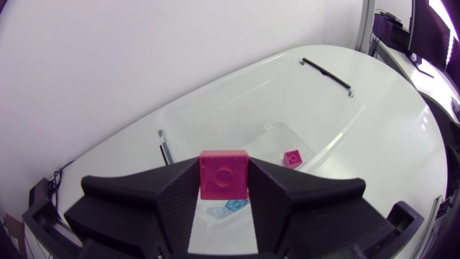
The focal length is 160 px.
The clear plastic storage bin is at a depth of 35.2 cm.
